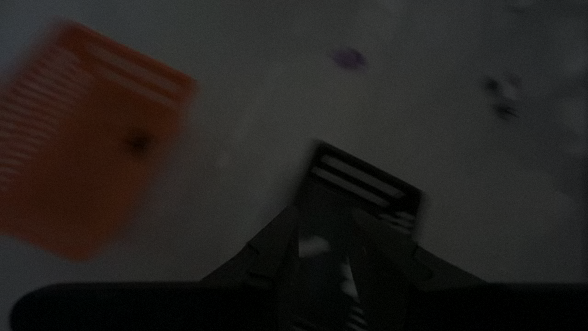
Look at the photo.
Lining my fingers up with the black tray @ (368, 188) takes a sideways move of 5.6 cm right.
